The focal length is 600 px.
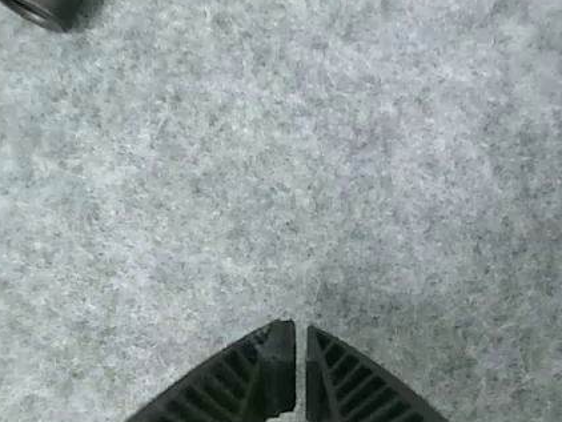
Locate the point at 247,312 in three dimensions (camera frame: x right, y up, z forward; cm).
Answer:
(-0.8, -2.4, 14.1)

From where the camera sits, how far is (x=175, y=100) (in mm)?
150

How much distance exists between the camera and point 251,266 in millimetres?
142

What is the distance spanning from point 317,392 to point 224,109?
71mm

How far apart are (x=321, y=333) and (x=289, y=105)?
2.26 inches

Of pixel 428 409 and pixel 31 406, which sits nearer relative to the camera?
pixel 428 409

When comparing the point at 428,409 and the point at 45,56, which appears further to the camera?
the point at 45,56

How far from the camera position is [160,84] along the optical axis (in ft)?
0.49

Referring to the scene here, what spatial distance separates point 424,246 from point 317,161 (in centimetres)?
3.2

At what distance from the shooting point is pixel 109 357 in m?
0.14

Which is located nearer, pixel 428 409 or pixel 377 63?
pixel 428 409

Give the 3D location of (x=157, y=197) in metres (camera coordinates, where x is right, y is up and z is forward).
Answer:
(-0.029, 0.003, 0.147)

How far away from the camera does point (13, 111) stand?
0.499 ft

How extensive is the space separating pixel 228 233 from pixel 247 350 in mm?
34

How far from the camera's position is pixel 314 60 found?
0.15m

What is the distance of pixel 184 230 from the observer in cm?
14.5

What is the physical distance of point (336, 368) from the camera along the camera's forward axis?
0.371ft

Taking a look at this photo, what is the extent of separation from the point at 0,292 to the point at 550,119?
0.14 m

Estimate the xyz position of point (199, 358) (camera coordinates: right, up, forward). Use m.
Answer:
(-0.019, -0.034, 0.140)

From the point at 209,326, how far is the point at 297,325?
0.067 feet

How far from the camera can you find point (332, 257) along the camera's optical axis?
5.55 inches
